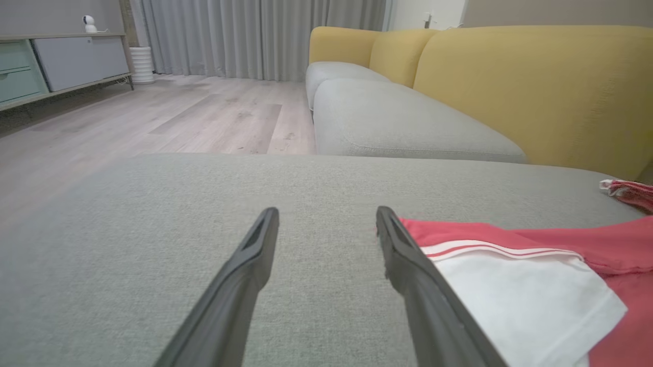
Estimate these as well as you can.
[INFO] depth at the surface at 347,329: 18.0 centimetres
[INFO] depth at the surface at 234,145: 139.1 centimetres
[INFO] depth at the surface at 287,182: 34.3 centimetres
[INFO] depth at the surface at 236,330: 6.3 centimetres
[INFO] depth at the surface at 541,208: 32.6 centimetres
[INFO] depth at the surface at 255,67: 333.2 centimetres
